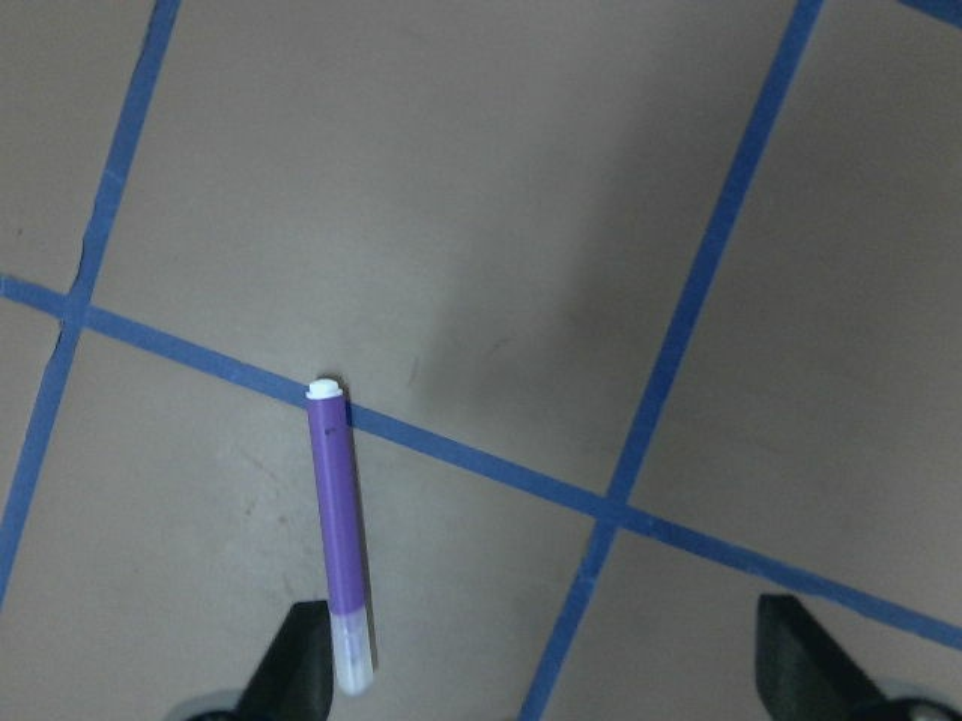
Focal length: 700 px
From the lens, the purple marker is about 28.2 centimeters away.
